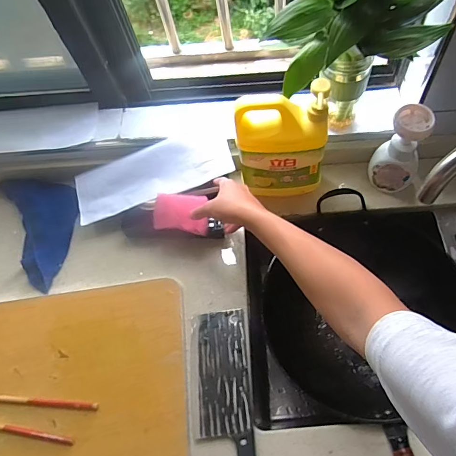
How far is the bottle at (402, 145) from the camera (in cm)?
66.4
